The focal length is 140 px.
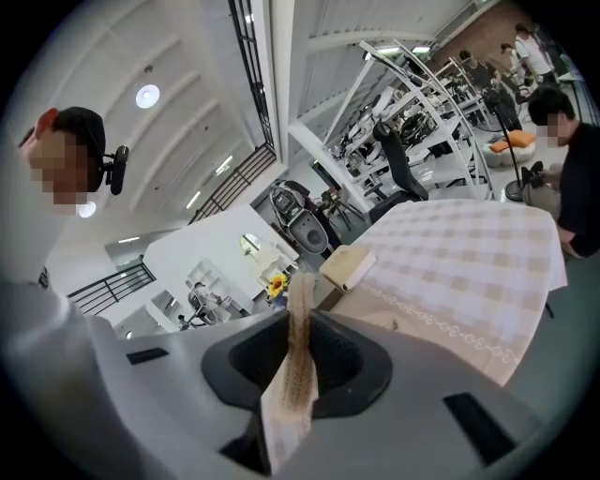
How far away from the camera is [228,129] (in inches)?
196.88

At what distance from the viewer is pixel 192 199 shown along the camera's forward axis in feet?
22.559

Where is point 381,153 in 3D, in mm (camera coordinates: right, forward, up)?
(1134, 1665, 1255)

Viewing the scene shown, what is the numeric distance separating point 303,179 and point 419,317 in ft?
20.552

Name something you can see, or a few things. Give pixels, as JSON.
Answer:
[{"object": "thin woven strip", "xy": [298, 362]}]

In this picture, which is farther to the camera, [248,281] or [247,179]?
[247,179]

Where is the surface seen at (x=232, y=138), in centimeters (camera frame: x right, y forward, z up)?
(-333.3, 568.0, 509.0)

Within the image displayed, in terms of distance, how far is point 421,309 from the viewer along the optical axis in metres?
0.217

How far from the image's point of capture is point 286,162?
431.4cm

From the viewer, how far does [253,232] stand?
3.524 metres

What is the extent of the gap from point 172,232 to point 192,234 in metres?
4.629

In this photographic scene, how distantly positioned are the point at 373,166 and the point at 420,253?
203.6 cm

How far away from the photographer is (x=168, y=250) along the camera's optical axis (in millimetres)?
3214

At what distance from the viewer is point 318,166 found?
626.5cm

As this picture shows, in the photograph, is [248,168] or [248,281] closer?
[248,281]

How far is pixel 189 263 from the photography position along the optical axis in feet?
10.866

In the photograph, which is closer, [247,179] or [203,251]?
[203,251]

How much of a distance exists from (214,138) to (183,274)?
566.9 cm
